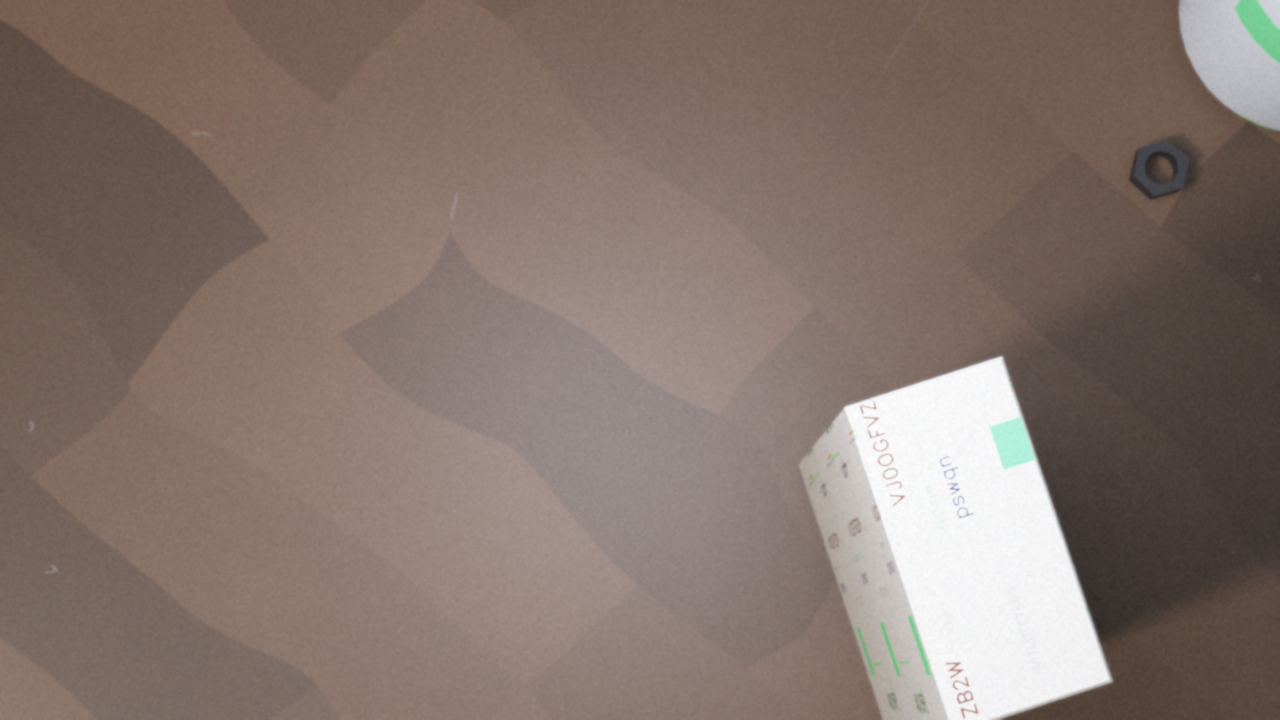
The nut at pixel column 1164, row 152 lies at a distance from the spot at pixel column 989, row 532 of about 0.237m.
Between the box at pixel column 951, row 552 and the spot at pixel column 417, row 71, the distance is 0.288m.
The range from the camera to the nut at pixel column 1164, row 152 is 0.901m.
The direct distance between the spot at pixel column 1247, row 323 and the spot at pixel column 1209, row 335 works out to 0.013m.
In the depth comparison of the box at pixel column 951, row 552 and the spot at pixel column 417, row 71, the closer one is the box at pixel column 951, row 552.
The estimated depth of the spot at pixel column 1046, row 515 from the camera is 0.706m.
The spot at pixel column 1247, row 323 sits 0.903m from the camera.
